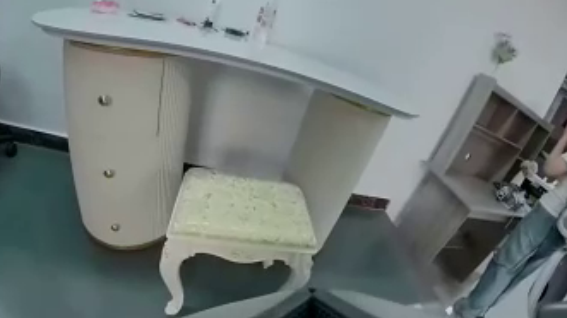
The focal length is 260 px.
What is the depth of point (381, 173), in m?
1.45
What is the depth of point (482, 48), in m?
1.13
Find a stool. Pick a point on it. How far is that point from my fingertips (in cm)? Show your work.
Where the fingertips would meet: pixel (323, 286), depth ≈ 11.0 cm
Stool: pixel (238, 219), depth ≈ 56.2 cm
Ahead = object depth - fingertip depth = 56.2 - 11.0 = 45.2 cm
Right of the fingertips ≈ -15.7 cm
Down from the fingertips ≈ 6.4 cm
Straight-line distance = √(ahead² + right² + down²) = √(45.2² + (-15.7)² + 6.4²) = 48.3 cm
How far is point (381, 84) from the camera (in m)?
1.15
